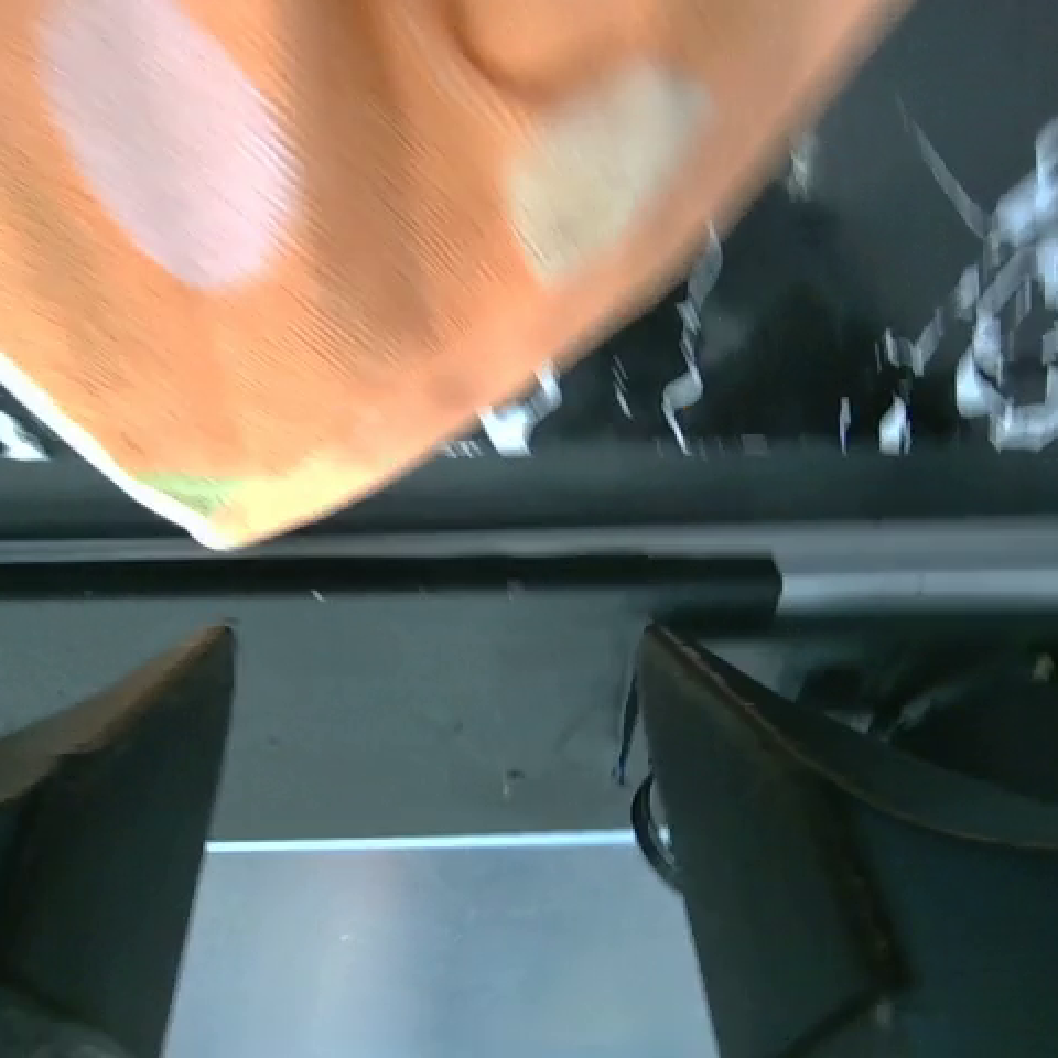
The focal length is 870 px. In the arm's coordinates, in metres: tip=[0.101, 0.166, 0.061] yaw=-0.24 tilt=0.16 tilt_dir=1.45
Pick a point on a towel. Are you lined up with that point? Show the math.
Towel: at (252, 241)
Where the gripper would land: (441, 462)
Error right in the picture ≈ -0.032 m
Error up in the picture ≈ 0.053 m
Picture right, in the arm's axes = (cos(yaw), sin(yaw)) = (cos(-0.24), sin(-0.24)) = (0.971, -0.238)
Picture up, in the arm's axes = (-sin(yaw), cos(yaw)) = (0.238, 0.971)
Move = error right * picture right + error up * picture up = -0.032 * (0.971, -0.238) + 0.053 * (0.238, 0.971) = (-0.018, 0.059) m
New position = tip + move = (0.101, 0.166) + (-0.018, 0.059) = (0.083, 0.225) m
Distance to move = sqrt((-0.018)^2 + 0.059^2) = 0.062 m
Lined up (within 0.02 m)? 0.062 >= 0.02, so no
